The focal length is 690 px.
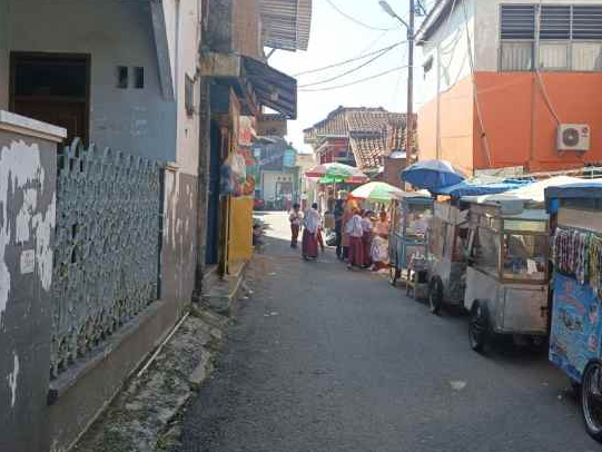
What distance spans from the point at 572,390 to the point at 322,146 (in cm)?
3938

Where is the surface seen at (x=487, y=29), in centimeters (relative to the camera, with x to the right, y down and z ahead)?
(458, -481, 1660)

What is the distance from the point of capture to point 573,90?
54.1 ft

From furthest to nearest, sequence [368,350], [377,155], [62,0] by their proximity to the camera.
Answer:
[377,155] > [368,350] > [62,0]

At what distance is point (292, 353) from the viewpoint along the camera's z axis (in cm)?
889

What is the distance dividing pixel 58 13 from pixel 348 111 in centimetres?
4019

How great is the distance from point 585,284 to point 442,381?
2011mm

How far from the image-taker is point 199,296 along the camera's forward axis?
10685mm

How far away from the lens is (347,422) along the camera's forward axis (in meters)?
6.25

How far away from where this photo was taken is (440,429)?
6.15 m

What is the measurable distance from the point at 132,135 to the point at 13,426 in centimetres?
497

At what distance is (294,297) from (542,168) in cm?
738

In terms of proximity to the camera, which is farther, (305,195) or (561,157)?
(305,195)

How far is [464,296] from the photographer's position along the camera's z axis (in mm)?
11106

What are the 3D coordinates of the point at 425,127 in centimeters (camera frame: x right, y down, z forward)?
(425, -336, 2336)

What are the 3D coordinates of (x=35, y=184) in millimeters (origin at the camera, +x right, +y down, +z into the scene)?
(-1448, -231, 3865)

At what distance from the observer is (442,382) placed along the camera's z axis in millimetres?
7728

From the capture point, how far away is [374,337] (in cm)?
1008

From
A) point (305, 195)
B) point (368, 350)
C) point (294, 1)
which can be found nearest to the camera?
point (368, 350)

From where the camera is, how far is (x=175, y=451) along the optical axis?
5.41 m

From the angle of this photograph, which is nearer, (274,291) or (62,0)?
(62,0)

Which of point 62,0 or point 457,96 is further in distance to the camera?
point 457,96

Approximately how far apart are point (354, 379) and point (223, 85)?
20.9ft
